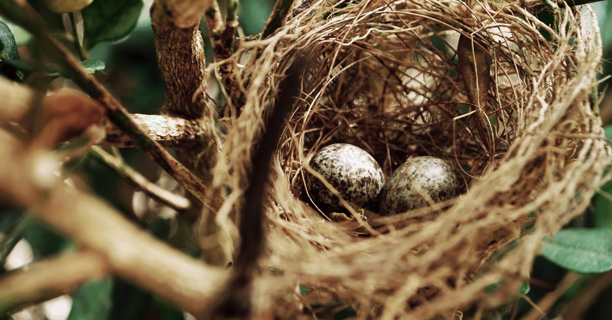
- From this vantage point, how far off is the plant stem located at 139,180? Tell me briefly.
- The plant stem located at 139,180 appears at a camera distance of 0.164 m.
- From this vantage point, how far off is the tree branch located at 159,132? Tell me briefly.
- The tree branch located at 159,132 appears at a camera distance of 0.127 m.
- From this vantage point, how far off is the dried stem located at 477,84? Tell me briefly.
- The dried stem located at 477,84 appears at a camera distance of 0.148 m.
- From this vantage point, how far off is point 2,141? Tell me briefly.
- Point 2,141 appears at a camera distance of 0.082 m.
- From this vantage point, how far off is point 155,265? Tell me briefly.
- Point 155,265 appears at a camera distance of 0.085 m.
- From this vantage point, how far off is the speckled egg located at 415,179? Tell me briefly.
- The speckled egg located at 415,179 appears at a camera distance of 0.150 m.
- How far is point 111,28 from where the picture was taken? Tell me briefly.
- The range from the camera to point 111,28 is 0.150 m.
- What is the Euclidean distance between the plant stem located at 139,180 and point 105,11? Tell me briefly.
- Taking depth into account, the plant stem located at 139,180 and point 105,11 are 0.050 m apart.
